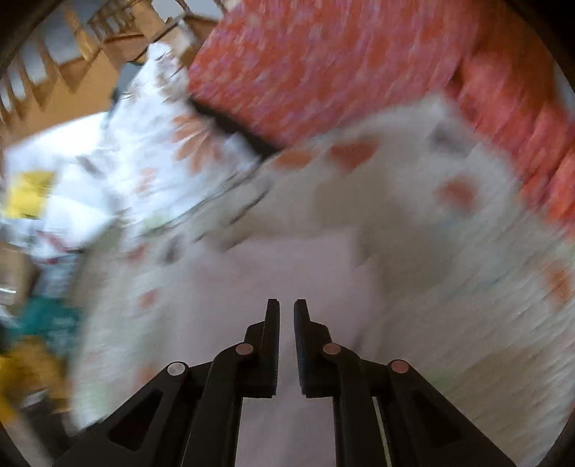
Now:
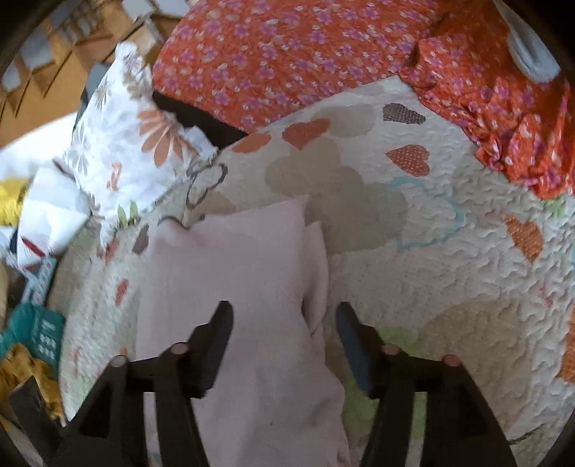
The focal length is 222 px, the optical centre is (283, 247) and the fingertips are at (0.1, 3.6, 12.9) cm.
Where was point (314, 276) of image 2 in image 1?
[365, 315]
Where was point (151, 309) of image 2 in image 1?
[182, 323]
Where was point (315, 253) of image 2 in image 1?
[366, 292]
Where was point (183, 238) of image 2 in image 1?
[221, 257]
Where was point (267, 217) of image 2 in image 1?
[314, 245]
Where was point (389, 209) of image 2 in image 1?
[436, 253]
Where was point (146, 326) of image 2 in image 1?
[176, 339]
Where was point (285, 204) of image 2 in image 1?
[334, 237]
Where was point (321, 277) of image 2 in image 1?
[372, 318]
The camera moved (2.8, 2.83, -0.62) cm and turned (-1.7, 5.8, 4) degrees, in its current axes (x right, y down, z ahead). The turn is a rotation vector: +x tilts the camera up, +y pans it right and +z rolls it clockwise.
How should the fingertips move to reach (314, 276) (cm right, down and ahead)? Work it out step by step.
Match in image 1: (365, 315)
Lens distortion: too large to triangulate
Depth ≈ 17.6 cm
Right of the camera = (x − centre x) × depth / focal length = (314 − 283) × 17.6 / 222 = 2.5 cm
Down from the camera = (y − centre y) × depth / focal length = (276 − 247) × 17.6 / 222 = 2.3 cm
From the fingertips = (right, down, depth) − fingertips = (2.5, 2.3, 17.6) − (0.1, 3.6, 12.9) = (2.4, -1.3, 4.7) cm
Between the fingers? no
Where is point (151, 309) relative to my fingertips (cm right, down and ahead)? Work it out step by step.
Match in image 1: (182, 323)
Lens distortion: too large to triangulate
Depth ≈ 19.6 cm
Right of the camera ≈ -13.9 cm
Down from the camera ≈ 6.5 cm
From the fingertips = (right, down, depth) − fingertips = (-13.9, 6.5, 19.6) − (0.1, 3.6, 12.9) = (-14.0, 2.9, 6.7) cm
Between the fingers? no
